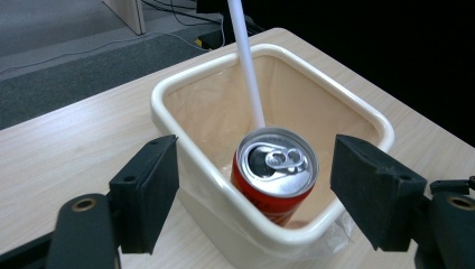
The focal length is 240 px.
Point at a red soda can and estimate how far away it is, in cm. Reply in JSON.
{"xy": [275, 173], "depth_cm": 15.3}
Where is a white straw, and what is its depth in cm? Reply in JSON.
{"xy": [247, 62], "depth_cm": 22.8}
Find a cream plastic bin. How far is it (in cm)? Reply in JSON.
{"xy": [185, 76], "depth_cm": 20.1}
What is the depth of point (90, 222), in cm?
5.7
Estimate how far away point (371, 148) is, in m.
0.09
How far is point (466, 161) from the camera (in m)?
0.39
